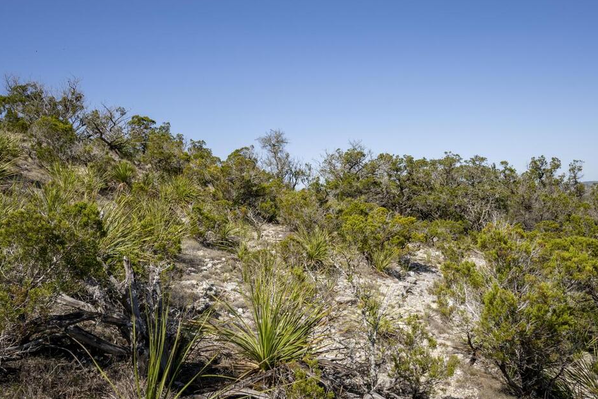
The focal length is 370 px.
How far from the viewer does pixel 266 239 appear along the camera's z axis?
414 inches

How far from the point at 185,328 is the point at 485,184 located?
1441 cm

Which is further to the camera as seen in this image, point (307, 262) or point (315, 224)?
point (315, 224)

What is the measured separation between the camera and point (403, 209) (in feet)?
49.5

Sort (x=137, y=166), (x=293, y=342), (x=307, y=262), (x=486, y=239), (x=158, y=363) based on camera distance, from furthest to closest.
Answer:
(x=137, y=166), (x=307, y=262), (x=486, y=239), (x=293, y=342), (x=158, y=363)

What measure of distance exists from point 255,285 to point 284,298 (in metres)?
0.39

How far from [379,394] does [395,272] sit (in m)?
5.26

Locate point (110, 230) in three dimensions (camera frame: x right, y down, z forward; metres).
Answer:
(-2.87, 0.47, 5.56)

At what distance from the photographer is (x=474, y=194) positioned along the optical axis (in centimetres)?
1502

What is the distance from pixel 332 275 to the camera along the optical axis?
7409 millimetres

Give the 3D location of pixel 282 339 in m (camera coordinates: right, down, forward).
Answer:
(-0.21, 1.59, 4.38)

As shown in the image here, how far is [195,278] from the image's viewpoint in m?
7.07

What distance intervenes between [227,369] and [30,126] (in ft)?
44.3

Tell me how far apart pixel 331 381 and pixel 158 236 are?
11.2ft

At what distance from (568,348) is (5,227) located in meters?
7.13

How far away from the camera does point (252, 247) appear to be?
365 inches

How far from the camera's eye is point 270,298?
4.51 metres

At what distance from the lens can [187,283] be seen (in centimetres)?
673

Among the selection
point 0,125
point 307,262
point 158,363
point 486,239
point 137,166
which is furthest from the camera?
point 137,166

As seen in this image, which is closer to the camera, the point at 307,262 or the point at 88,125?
the point at 307,262

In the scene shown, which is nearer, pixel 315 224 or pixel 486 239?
pixel 486 239

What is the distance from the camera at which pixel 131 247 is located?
209 inches

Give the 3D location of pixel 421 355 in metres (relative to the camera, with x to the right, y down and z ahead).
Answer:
(1.49, 1.92, 4.87)
